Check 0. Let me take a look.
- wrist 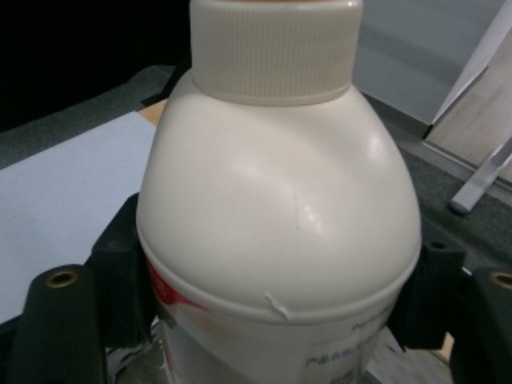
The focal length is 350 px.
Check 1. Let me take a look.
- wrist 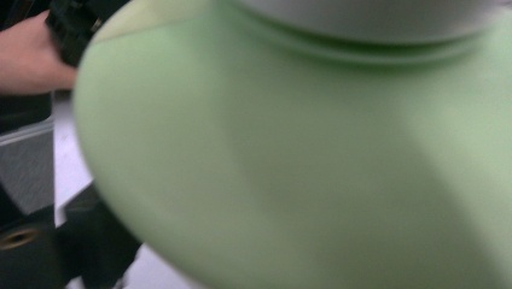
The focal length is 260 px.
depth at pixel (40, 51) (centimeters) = 23.8
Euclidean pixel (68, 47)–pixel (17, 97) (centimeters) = 11.3
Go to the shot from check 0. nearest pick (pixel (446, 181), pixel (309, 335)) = pixel (309, 335)
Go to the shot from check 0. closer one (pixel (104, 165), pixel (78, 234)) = pixel (78, 234)
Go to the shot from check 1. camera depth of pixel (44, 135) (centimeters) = 110.9
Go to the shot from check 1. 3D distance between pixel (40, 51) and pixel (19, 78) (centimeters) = 3.1
